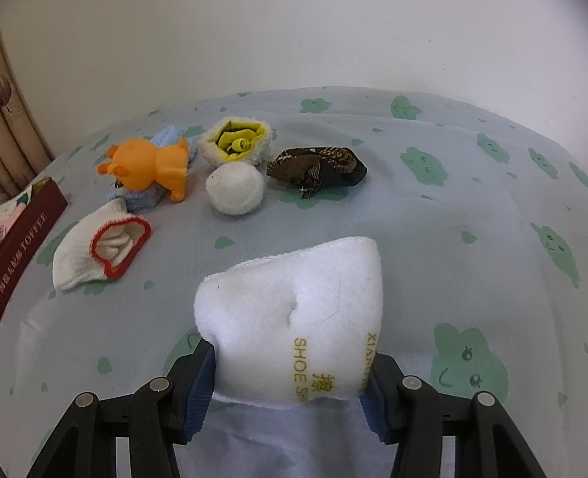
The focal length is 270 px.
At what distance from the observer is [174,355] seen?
12.4 cm

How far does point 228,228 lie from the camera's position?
0.619 ft

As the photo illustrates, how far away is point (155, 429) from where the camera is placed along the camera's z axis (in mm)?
53

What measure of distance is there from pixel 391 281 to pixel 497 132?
32.2 centimetres

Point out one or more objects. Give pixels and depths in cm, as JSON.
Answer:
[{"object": "white ball", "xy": [236, 187], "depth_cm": 18.4}, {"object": "yellow-lined sock", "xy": [238, 141], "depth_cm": 21.4}, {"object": "orange plush toy", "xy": [151, 167], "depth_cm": 19.4}, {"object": "white shoe-wipe cloth", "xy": [295, 320], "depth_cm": 9.4}, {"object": "white red-trimmed glove", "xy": [100, 248], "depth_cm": 15.8}]

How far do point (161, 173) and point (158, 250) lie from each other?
6.6cm

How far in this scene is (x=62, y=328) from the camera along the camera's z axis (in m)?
0.140

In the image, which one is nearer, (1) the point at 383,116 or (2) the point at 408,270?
(2) the point at 408,270

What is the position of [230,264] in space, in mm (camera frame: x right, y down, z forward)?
(-40, 16, 165)

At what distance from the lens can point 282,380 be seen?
89 millimetres

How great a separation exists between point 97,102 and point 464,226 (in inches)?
30.30

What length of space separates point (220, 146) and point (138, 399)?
20.8 cm

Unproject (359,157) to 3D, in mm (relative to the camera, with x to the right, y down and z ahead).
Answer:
(61, -77, 239)

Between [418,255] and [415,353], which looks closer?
[415,353]

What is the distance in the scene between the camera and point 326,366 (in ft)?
0.283

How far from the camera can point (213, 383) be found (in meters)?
0.094

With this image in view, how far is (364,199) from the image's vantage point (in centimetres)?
19.5

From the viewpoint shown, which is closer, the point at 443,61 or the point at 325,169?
the point at 325,169
